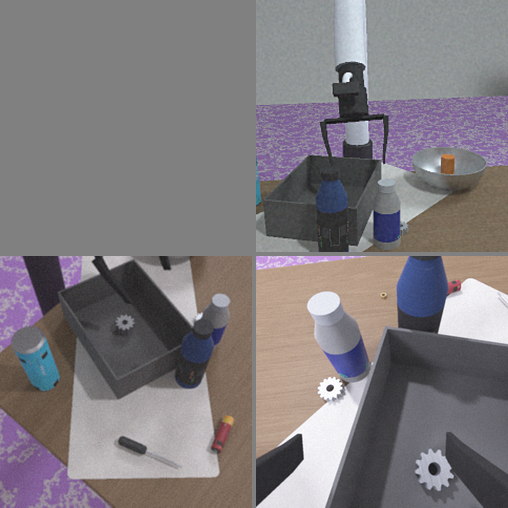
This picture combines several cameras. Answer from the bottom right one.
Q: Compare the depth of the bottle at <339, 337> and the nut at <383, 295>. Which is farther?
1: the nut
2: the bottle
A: 1
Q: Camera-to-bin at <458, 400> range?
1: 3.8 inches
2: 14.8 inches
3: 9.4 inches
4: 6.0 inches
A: 3
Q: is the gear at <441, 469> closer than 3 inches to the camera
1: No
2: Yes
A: 1
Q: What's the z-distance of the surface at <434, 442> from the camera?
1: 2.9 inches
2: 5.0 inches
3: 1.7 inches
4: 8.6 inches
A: 4
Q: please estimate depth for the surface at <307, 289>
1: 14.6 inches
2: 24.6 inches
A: 1
